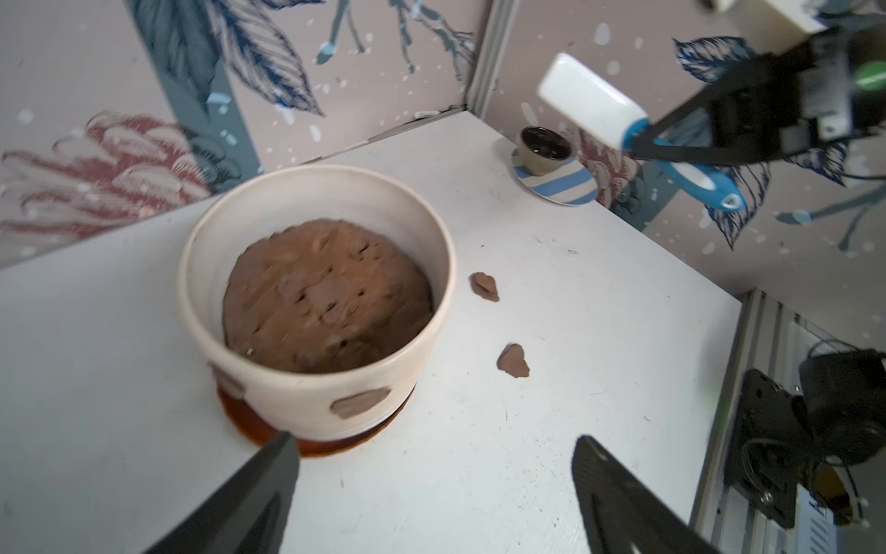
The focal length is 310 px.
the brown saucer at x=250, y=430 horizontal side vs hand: left
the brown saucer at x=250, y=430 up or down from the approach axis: down
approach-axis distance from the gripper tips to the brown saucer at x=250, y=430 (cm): 13.3
